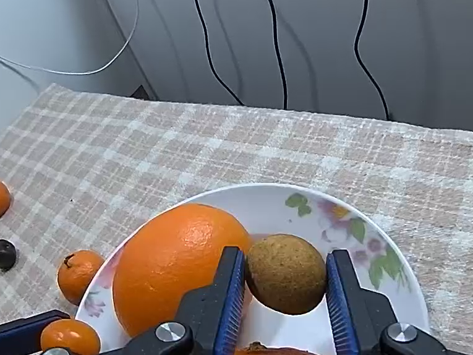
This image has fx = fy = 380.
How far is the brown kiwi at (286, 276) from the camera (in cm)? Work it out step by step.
Physical size ≈ 2.5 cm
Edges: (286, 234), (286, 313)
Apparent size = 313 - 234 = 79 px
Distance = focal length * physical size / apparent size = 380 * 2.5 / 79 = 12.0 cm
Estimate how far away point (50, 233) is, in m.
0.276
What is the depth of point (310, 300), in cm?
11.1
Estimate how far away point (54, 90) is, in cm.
46.2
